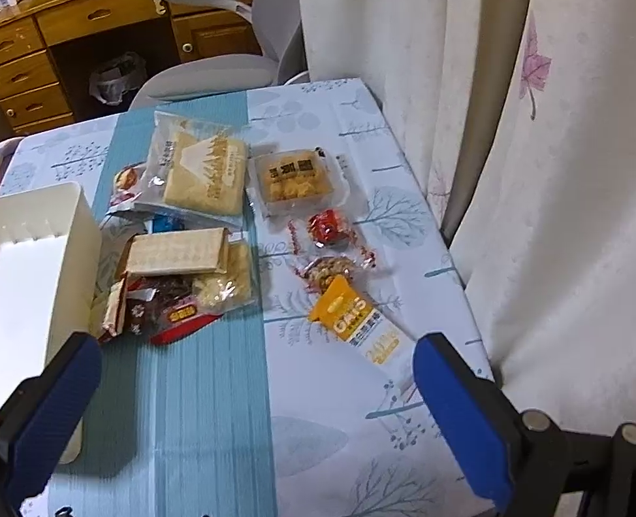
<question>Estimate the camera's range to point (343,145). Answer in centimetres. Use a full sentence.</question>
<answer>In this image, the depth of point (343,145) is roughly 55.6 cm.</answer>
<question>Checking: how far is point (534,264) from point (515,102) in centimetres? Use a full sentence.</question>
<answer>The 3D distance between point (534,264) and point (515,102) comes to 11.6 cm.</answer>
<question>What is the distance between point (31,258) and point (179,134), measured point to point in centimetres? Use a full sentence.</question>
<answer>The real-world distance between point (31,258) and point (179,134) is approximately 26.4 cm.</answer>
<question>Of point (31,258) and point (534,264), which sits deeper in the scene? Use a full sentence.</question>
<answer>Measured from the camera, the farther of point (31,258) and point (534,264) is point (31,258).</answer>
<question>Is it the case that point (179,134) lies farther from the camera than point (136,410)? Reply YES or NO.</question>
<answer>YES</answer>
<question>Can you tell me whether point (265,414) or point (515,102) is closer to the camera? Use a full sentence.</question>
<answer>Of point (265,414) and point (515,102), the one in front from the camera's view is point (515,102).</answer>
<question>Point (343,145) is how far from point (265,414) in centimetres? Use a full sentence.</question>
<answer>The 3D distance between point (265,414) and point (343,145) comes to 37.7 cm.</answer>
